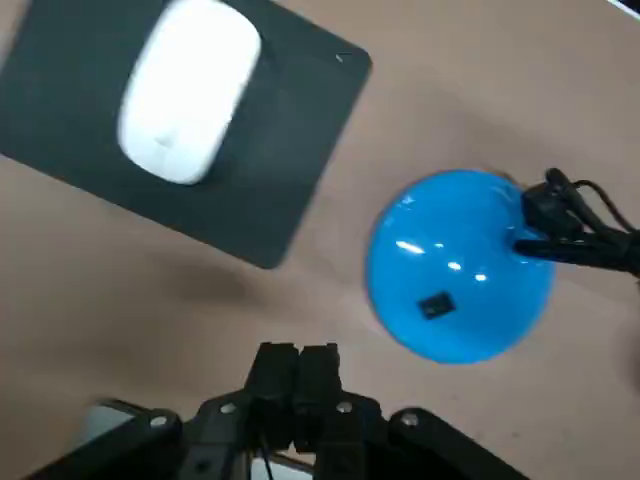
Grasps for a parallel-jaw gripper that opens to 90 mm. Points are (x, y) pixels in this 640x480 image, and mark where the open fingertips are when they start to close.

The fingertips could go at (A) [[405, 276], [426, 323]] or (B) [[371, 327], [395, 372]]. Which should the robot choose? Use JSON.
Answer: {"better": "A", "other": "misses"}

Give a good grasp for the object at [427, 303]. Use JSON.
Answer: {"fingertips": [[393, 316], [454, 284]]}

